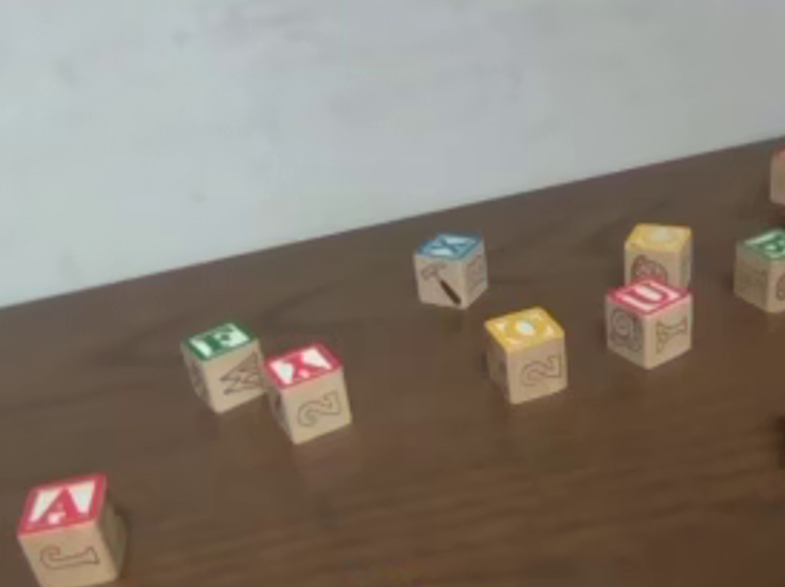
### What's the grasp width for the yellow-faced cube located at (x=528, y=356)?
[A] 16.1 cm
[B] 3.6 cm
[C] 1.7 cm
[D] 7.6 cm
[B] 3.6 cm

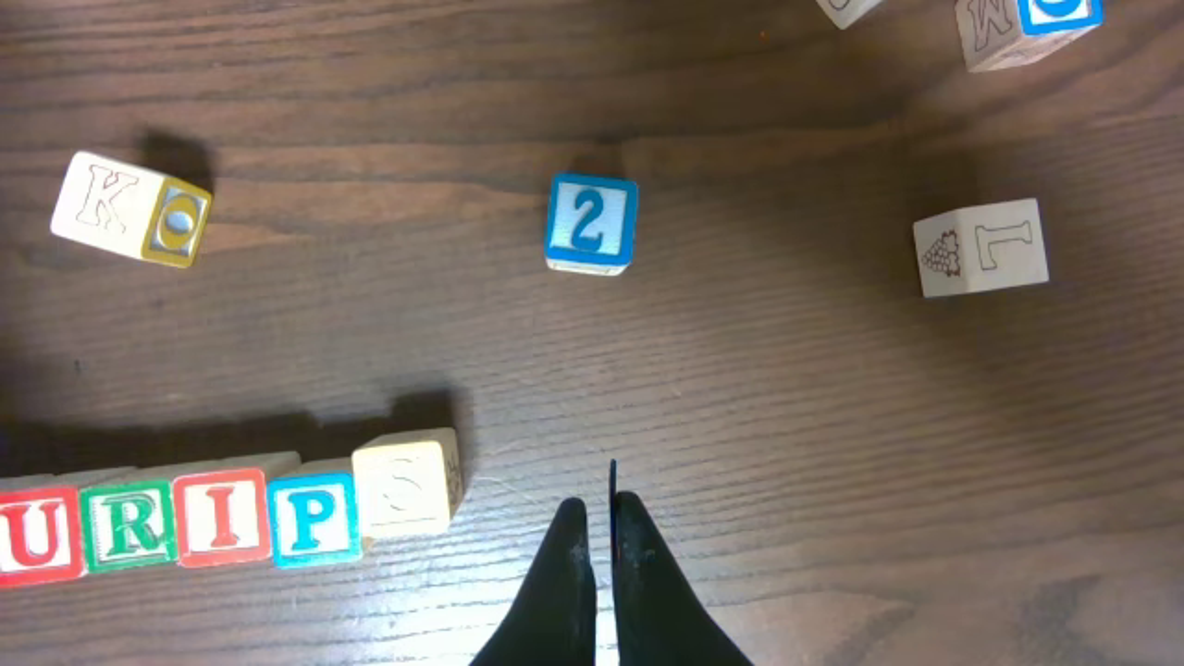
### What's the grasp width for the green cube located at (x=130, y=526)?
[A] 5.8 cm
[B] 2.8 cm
[B] 2.8 cm

